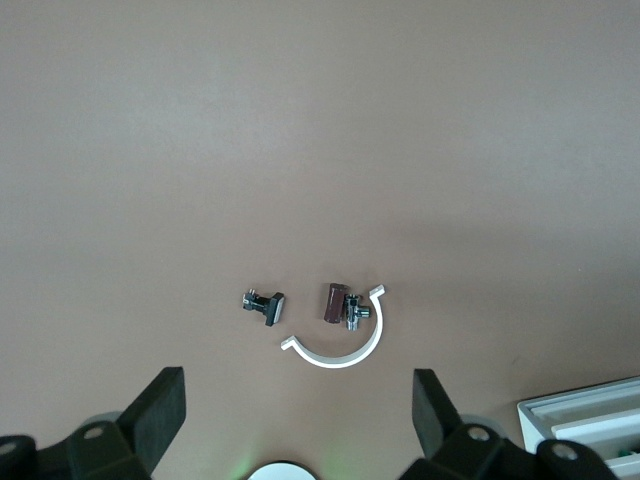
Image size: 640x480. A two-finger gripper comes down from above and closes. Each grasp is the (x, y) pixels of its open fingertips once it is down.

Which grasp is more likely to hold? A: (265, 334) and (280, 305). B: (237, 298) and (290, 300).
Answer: B

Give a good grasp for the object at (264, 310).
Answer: [[262, 324], [264, 291]]

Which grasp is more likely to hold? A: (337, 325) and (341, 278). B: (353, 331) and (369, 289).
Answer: A

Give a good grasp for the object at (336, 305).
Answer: [[335, 329], [354, 284]]

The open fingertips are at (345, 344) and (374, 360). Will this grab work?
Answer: Yes

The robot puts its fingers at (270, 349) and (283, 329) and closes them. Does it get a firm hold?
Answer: No

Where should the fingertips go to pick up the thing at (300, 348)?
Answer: [[349, 344], [360, 367]]

